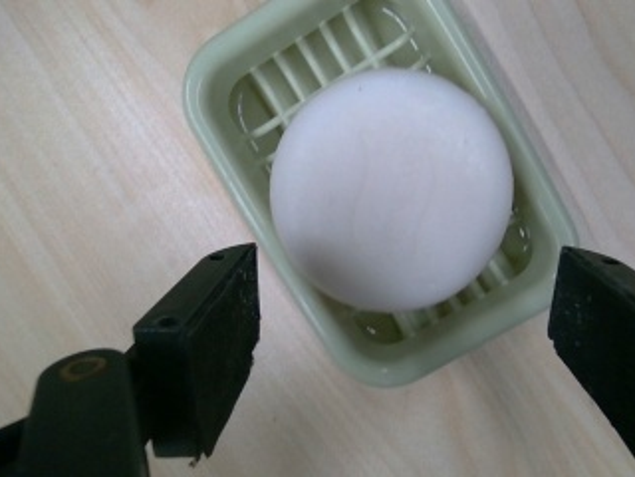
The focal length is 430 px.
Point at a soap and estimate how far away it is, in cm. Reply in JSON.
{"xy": [391, 185], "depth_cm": 10.8}
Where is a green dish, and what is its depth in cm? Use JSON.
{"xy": [215, 120], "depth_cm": 13.1}
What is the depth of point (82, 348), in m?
0.176
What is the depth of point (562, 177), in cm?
15.7
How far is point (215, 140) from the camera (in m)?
0.131
